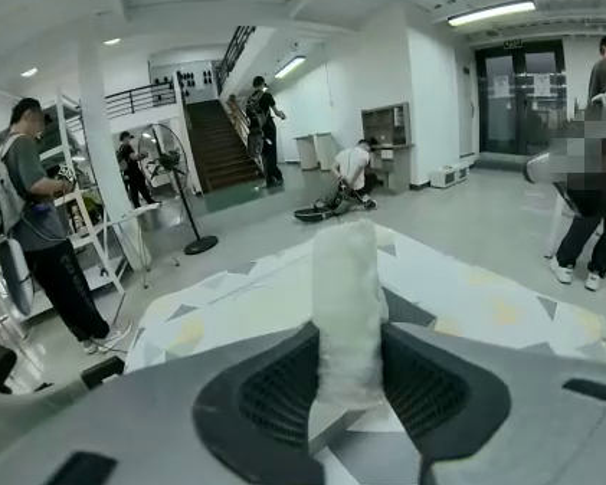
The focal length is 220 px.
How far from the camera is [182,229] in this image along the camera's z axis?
262.6cm

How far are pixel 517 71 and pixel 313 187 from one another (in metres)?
4.901

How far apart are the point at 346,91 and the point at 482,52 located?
11.080 ft

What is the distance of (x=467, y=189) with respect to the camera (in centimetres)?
261.6

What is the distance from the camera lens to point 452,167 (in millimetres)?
2857

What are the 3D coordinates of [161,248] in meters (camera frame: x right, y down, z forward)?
(-1.748, 0.098, 2.562)

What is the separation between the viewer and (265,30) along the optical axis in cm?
260.6

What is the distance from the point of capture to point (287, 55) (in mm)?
3688

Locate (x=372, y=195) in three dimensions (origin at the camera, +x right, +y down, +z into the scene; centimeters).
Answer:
(104.9, -72.7, 315.0)

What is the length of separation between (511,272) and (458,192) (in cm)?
191.9

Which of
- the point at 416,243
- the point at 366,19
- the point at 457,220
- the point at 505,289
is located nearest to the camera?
the point at 505,289

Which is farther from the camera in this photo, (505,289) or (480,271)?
(480,271)

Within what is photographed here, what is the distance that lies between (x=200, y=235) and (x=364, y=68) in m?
3.556

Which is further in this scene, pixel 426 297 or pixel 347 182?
pixel 347 182

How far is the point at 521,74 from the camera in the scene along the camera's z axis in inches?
85.89

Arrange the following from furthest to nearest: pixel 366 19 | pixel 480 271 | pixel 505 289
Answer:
pixel 366 19, pixel 480 271, pixel 505 289

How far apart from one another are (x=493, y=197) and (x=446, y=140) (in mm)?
1445

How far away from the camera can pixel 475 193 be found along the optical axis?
7.911 ft

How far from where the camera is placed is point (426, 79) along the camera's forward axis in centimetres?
234.5

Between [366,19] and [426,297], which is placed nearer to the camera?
[426,297]

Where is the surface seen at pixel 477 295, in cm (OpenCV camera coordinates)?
(31.7, 10.9, 32.3)

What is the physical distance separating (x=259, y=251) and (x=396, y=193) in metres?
2.148

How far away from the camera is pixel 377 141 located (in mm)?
3184
